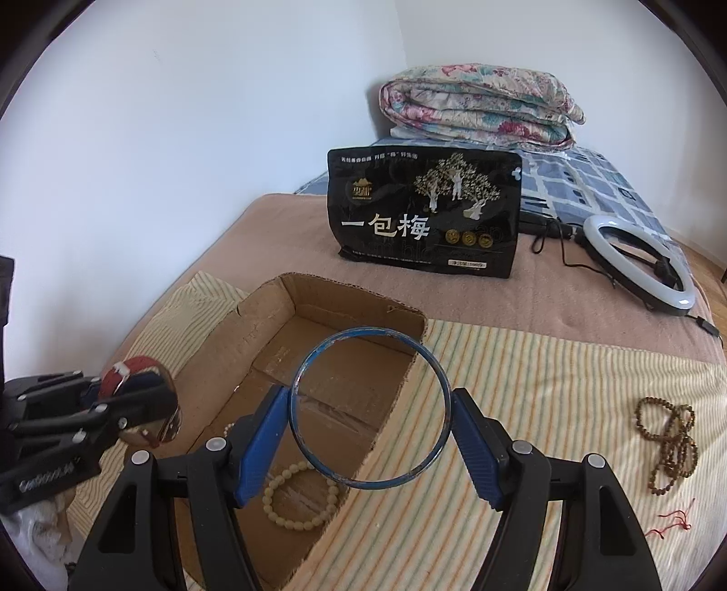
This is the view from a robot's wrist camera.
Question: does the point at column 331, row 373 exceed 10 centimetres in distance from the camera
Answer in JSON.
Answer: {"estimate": true}

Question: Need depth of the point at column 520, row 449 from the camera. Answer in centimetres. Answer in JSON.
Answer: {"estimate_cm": 7.0}

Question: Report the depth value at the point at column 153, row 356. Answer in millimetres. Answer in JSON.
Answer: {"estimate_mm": 304}

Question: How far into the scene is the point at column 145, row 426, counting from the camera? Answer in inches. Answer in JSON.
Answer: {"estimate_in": 4.3}

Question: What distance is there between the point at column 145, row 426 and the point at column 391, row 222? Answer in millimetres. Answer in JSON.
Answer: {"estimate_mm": 319}

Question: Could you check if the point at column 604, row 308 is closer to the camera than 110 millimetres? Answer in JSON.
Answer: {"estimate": false}

